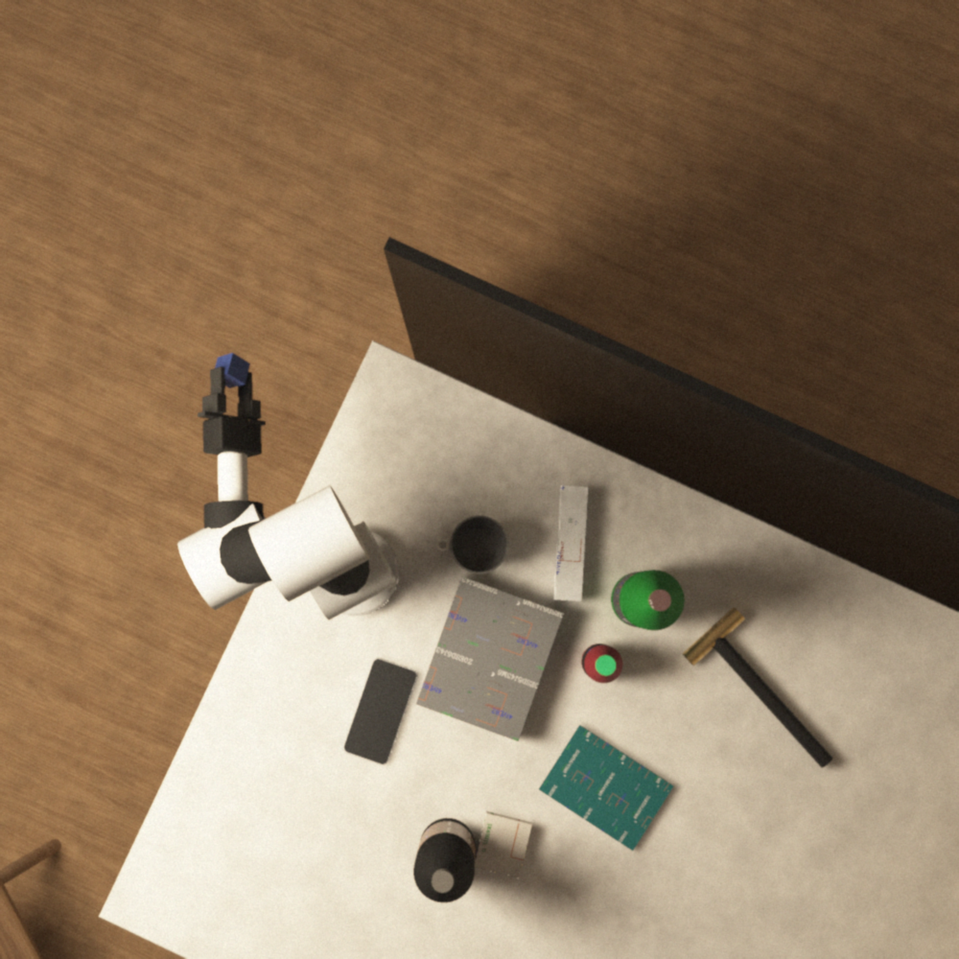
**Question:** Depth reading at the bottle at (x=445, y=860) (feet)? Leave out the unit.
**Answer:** 7.3

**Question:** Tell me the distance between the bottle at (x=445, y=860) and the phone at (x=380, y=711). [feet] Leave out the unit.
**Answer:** 1.1

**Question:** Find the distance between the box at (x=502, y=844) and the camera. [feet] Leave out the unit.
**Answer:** 8.1

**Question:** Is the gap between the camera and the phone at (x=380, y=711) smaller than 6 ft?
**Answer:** No.

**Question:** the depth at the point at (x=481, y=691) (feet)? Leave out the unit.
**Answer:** 8.1

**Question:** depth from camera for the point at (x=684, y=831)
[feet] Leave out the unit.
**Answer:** 8.2

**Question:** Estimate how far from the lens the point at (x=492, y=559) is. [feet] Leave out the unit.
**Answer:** 8.3

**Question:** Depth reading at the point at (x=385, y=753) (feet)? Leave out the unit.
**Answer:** 8.2

